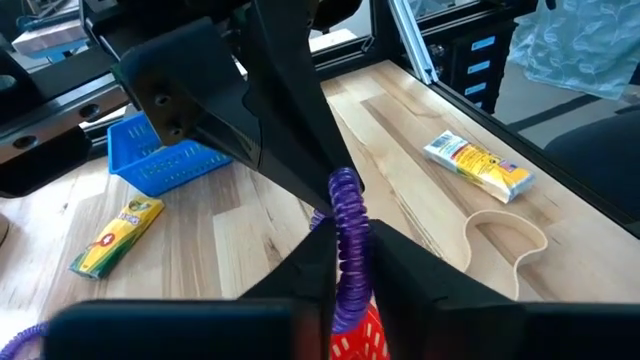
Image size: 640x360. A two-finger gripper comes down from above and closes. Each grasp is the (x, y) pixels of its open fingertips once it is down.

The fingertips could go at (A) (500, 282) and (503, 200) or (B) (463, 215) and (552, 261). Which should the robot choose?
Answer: B

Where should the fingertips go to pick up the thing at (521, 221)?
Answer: [[451, 224], [558, 264]]

